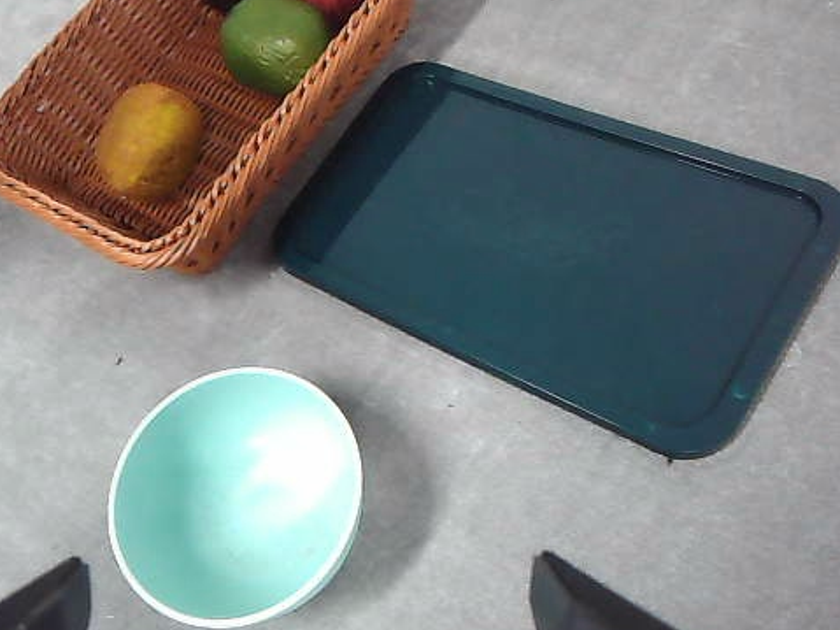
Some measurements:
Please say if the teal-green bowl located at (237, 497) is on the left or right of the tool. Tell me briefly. Left!
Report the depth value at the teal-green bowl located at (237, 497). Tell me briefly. It's roughly 40.8 cm from the lens.
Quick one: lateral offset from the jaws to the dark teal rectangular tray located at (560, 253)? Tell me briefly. Roughly 13.0 cm to the right.
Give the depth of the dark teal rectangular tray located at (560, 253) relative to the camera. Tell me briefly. The depth is 41.5 cm.
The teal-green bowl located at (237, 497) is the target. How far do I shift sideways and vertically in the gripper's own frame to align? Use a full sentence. Move the gripper 3.8 cm to the left and 12.7 cm down.
